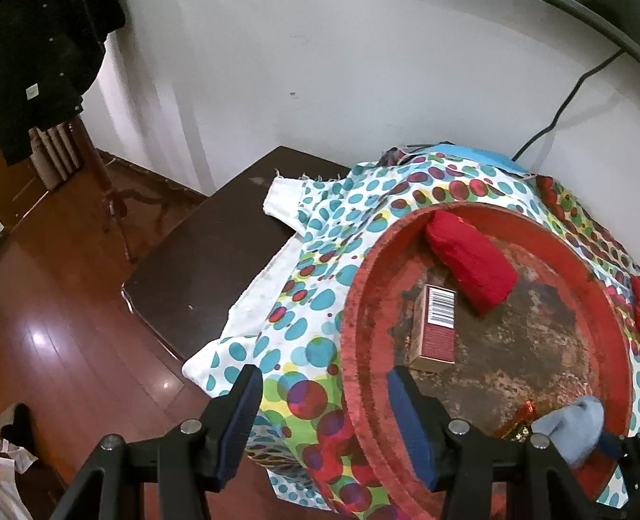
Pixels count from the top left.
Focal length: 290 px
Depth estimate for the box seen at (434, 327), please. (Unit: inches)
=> 7.7 inches
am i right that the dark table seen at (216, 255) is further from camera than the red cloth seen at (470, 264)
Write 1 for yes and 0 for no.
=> 1
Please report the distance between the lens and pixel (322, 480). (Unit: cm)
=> 16.2 centimetres
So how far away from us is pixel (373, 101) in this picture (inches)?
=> 18.5 inches
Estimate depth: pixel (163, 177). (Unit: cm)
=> 122.7 centimetres
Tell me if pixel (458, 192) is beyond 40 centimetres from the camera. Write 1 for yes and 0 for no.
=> 0
